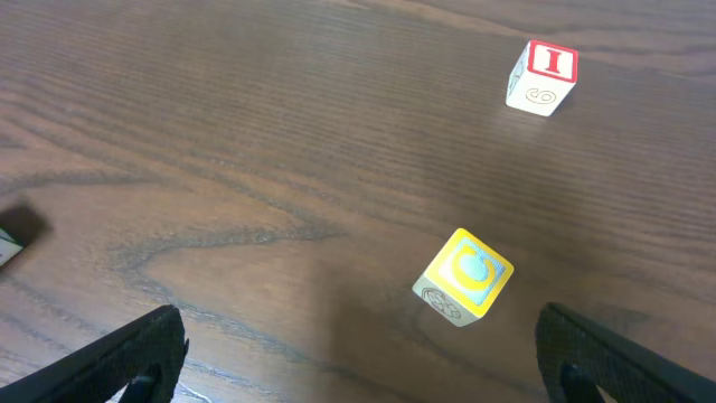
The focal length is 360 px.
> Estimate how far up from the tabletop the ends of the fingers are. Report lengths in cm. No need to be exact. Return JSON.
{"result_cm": 8}
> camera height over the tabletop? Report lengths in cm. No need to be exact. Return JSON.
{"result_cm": 18}
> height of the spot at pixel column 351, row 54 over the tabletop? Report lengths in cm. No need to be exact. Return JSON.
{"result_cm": 0}
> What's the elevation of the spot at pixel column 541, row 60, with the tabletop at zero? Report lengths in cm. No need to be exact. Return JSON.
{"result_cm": 3}
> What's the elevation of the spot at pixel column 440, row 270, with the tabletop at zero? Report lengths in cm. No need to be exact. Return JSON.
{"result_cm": 3}
